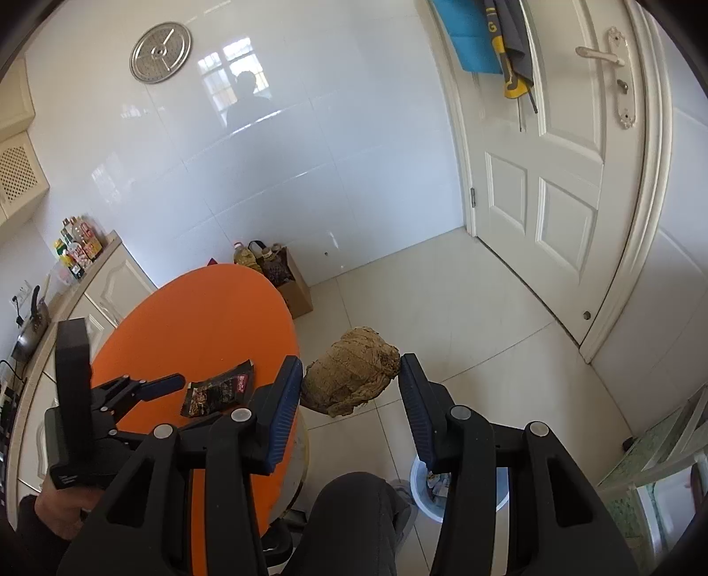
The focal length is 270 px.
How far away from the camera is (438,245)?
54.74 inches

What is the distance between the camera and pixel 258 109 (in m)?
0.873

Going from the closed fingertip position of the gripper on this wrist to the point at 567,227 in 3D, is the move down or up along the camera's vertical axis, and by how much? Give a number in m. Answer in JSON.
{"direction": "up", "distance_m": 0.248}

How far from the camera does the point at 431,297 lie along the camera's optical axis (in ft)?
3.841

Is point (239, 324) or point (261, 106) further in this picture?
point (261, 106)

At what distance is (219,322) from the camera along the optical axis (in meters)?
0.343

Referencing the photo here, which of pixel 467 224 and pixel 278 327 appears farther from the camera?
pixel 467 224

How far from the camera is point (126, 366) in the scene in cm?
35.7

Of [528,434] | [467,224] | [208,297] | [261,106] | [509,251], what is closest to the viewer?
[528,434]

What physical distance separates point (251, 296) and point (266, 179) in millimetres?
895

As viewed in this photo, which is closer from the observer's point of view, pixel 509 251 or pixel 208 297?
pixel 208 297

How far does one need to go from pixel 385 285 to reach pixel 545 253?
2.485 ft

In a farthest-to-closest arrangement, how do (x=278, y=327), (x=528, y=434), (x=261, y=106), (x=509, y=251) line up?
(x=509, y=251)
(x=261, y=106)
(x=278, y=327)
(x=528, y=434)

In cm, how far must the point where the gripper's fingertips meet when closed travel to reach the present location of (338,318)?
113.4

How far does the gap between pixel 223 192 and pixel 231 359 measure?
1.011m

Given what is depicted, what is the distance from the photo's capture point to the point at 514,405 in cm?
73.3

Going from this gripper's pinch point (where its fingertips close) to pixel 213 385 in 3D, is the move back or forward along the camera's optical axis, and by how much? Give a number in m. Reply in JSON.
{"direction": "forward", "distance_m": 0.135}

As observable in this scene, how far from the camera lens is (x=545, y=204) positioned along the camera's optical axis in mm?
723

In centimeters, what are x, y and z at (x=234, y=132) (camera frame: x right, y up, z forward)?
(-45.9, 65.4, 90.8)

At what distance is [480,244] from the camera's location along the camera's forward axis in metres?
1.298

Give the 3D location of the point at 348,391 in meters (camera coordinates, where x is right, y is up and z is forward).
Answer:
(0.001, -0.042, 0.111)

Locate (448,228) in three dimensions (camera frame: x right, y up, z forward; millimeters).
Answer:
(574, 361, 1446)

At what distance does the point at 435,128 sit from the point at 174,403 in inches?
53.23

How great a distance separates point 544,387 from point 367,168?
1147 mm

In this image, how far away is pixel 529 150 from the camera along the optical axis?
667 millimetres

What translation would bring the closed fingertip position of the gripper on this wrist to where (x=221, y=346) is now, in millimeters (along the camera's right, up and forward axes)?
(-158, -30, 182)

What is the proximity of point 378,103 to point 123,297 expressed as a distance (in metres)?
1.440
